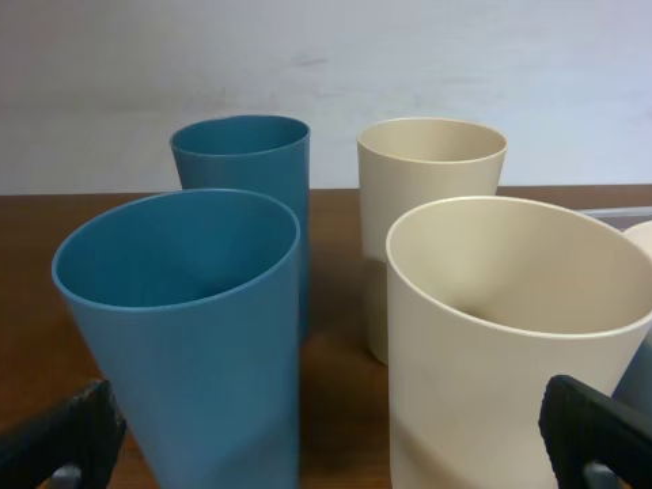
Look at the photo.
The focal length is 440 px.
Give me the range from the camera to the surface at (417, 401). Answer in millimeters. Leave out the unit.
156
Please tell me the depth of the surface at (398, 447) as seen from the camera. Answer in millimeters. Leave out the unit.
192
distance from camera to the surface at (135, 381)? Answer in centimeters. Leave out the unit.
15.0
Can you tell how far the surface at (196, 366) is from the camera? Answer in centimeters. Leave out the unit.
14.7
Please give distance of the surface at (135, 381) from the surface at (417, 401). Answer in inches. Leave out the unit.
3.9
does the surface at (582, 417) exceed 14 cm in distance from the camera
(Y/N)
N
